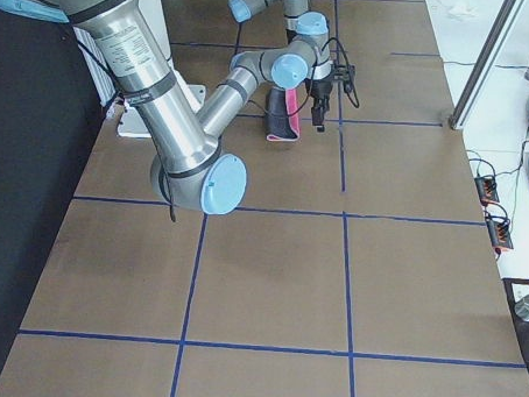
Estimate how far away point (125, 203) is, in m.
1.263
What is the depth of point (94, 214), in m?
1.235
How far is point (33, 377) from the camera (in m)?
0.979
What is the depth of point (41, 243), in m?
1.290
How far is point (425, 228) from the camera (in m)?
1.215
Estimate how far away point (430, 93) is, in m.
1.558
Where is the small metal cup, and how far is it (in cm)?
(527, 307), 108.3 cm
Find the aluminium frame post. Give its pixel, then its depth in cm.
(489, 66), 122.3 cm
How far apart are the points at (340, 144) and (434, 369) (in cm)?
73.5
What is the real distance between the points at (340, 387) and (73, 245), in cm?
78.9
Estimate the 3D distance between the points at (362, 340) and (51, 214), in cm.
99.7
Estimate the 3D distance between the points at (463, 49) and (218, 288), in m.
1.561
